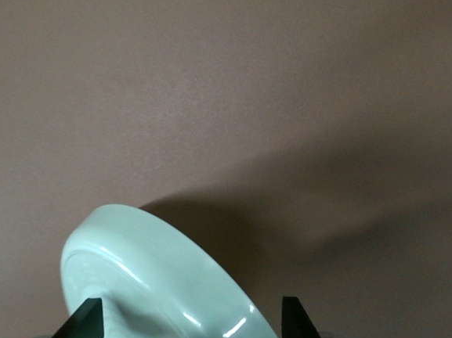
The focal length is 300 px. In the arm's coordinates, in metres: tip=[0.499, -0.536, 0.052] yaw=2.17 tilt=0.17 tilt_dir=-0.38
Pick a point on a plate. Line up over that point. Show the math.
Plate: at (178, 317)
Spot straight below the gripper: (192, 304)
Offset right in the picture ≈ 0.004 m
Offset up in the picture ≈ 0.019 m, ignoring height (the point only appears below the landing spot because of the viewpoint)
Picture right, in the arm's axes = (cos(yaw), sin(yaw)) = (cos(2.17), sin(2.17)) = (-0.564, 0.826)
Picture up, in the arm's axes = (-sin(yaw), cos(yaw)) = (-0.826, -0.564)
Move = offset right × picture right + offset up × picture up = 0.004 × (-0.564, 0.826) + 0.019 × (-0.826, -0.564) = (-0.018, -0.007) m
Target = tip + move = (0.499, -0.536) + (-0.018, -0.007) = (0.481, -0.543) m
Length of the move = √((-0.018)² + (-0.007)²) = 0.019 m
Lined up before moving (within 0.02 m)? 0.019 < 0.02, so yes
